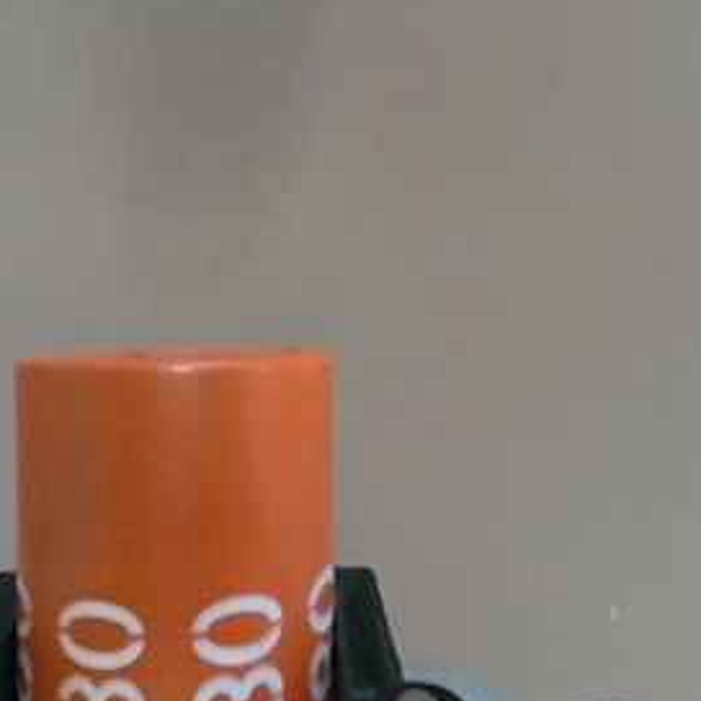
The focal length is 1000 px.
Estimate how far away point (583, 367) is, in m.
0.34
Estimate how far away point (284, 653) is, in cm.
12.3
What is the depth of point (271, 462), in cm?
12.4
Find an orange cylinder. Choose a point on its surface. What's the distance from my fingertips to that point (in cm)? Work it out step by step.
Where the fingertips would meet: at (185, 623), depth ≈ 16.4 cm
Orange cylinder: at (173, 467), depth ≈ 11.9 cm
Ahead = object depth − fingertip depth = 11.9 − 16.4 = -4.5 cm
Right of the fingertips ≈ 0.1 cm
Down from the fingertips ≈ -3.6 cm
Distance = √(ahead² + right² + down²) = √((-4.5)² + 0.1² + (-3.6)²) = 5.8 cm
